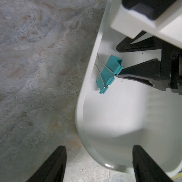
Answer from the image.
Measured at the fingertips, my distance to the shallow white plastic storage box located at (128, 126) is 10 cm.
